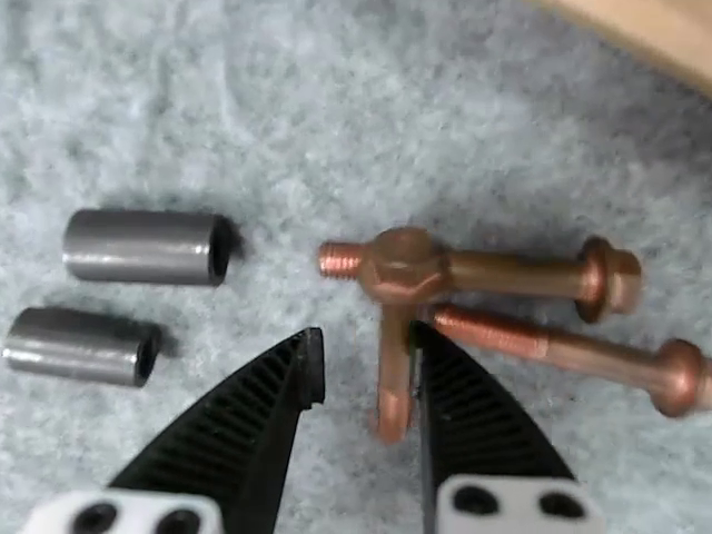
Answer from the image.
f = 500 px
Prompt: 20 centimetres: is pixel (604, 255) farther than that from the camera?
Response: No.

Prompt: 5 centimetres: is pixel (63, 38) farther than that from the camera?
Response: Yes.

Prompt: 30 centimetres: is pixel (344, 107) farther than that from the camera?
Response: No.

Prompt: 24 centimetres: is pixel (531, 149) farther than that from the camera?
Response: No.

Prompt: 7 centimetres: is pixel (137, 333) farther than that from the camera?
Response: Yes.

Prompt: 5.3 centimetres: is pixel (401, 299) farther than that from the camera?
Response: Yes.

